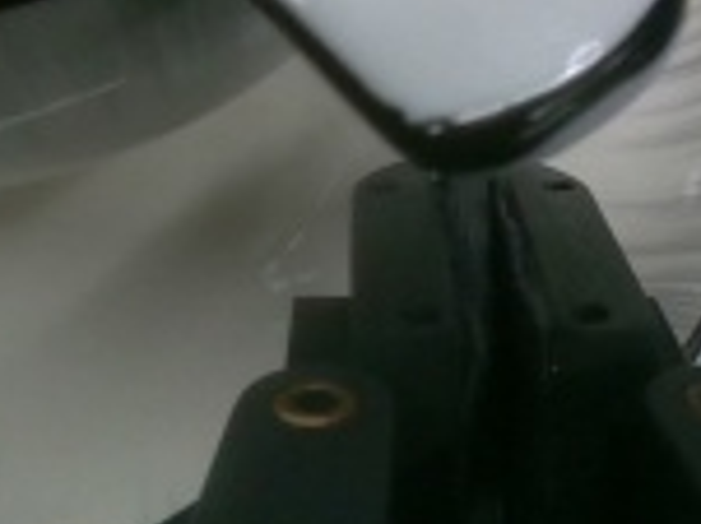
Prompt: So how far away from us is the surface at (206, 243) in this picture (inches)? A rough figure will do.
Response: 5 inches

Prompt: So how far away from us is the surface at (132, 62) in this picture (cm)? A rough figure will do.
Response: 8 centimeters

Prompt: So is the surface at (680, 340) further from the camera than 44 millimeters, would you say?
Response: Yes

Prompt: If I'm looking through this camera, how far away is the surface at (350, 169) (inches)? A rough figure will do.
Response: 5 inches

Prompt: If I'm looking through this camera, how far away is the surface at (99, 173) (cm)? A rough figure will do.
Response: 13 centimeters

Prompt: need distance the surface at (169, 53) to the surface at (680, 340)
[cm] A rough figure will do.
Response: 5 centimeters

